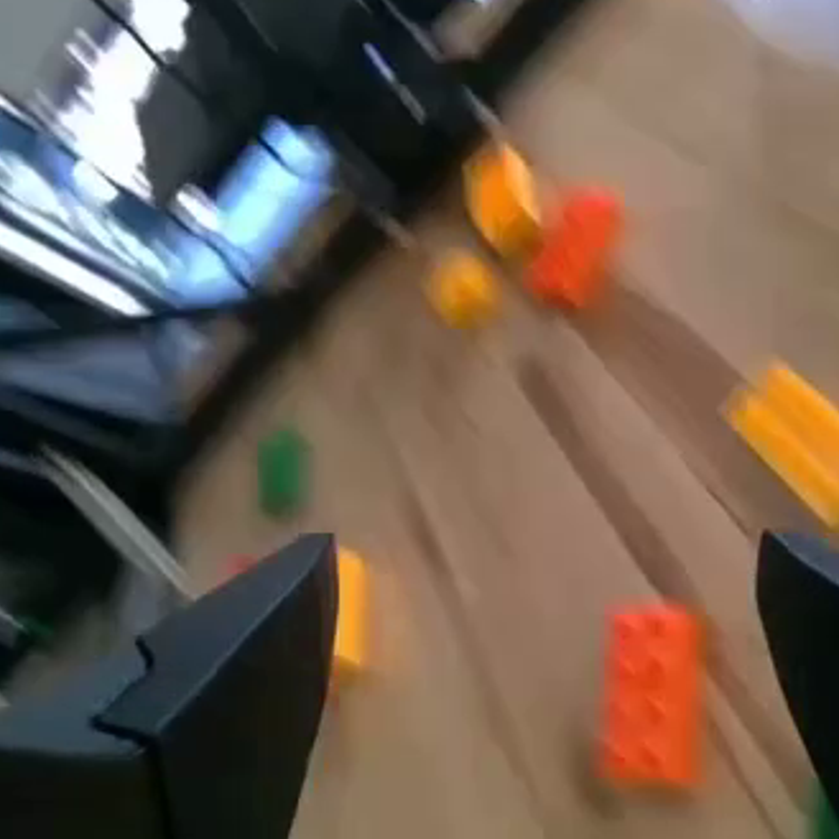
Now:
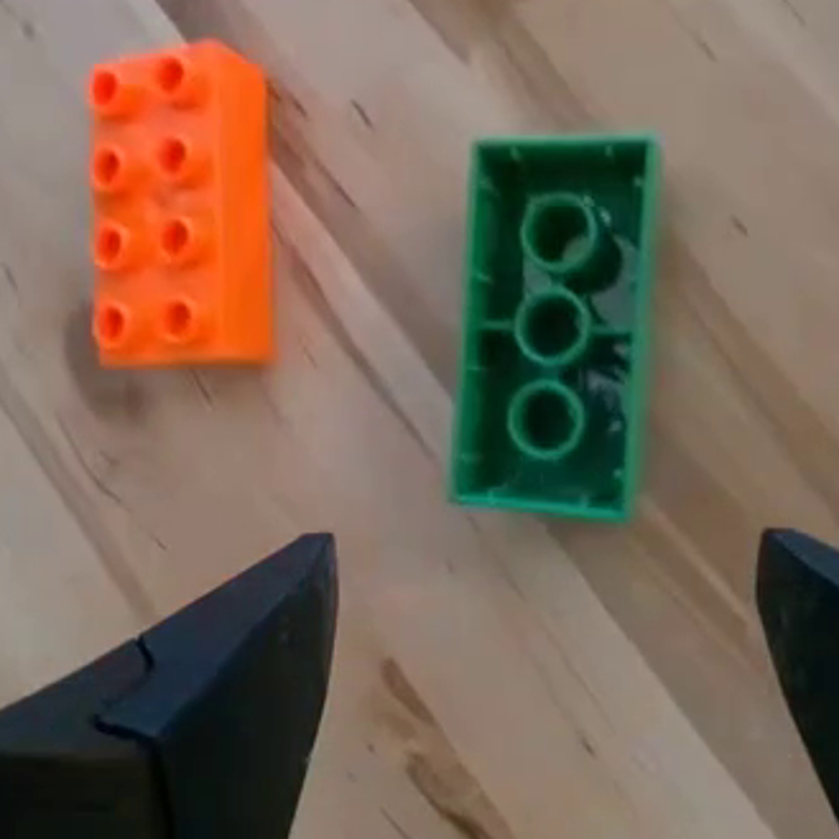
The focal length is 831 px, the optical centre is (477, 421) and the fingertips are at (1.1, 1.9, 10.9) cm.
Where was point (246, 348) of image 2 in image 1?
[681, 779]
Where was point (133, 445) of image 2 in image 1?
[606, 834]
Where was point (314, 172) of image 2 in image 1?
[728, 676]
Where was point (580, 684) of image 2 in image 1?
out of view
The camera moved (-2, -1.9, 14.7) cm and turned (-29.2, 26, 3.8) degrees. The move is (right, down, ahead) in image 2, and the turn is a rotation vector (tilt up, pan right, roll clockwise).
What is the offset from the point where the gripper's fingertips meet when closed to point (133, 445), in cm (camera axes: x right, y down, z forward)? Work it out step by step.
Same point in image 1: (606, 834)
Lens distortion: small
Without the rotation = (606, 834) rotated by (29.2, -26, -3.8) degrees = (230, 383)
Shift in x = 230 − 133 = 97 px
Pixels from centre = 230 − 477 = -247 px
Depth = (focal length × move right − pixels from centre × move ahead) ÷ shift = (831 × (-2) − (-247) × 14.7) ÷ 97 = (-1662 − (-3630.9)) ÷ 97 = 1968.9 ÷ 97 = 20.3 cm
Right of the camera = (x − centre x) × depth ÷ focal length = (133 − 477) × 20.3 ÷ 831 = -8.4 cm
Down from the camera = (y − centre y) × depth ÷ focal length = (445 − 421) × 20.3 ÷ 831 = 0.6 cm
From the fingertips = (right, down, depth) − fingertips = (-8.4, 0.6, 20.3) − (1.1, 1.9, 10.9) = (-9.5, -1.3, 9.4) cm
Between the fingers? no
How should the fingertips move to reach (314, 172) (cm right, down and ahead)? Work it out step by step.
Same point in image 1: (728, 676)
Lens distortion: too large to triangulate
Depth by eye ≈ 18.2 cm
Right of the camera = (x − centre x) × depth ÷ focal length = (314 − 477) × 18.2 ÷ 831 = -3.6 cm
Down from the camera = (y − centre y) × depth ÷ focal length = (172 − 421) × 18.2 ÷ 831 = -5.5 cm
From the fingertips = (right, down, depth) − fingertips = (-3.6, -5.5, 18.2) − (1.1, 1.9, 10.9) = (-4.7, -7.4, 7.3) cm
Between the fingers? no
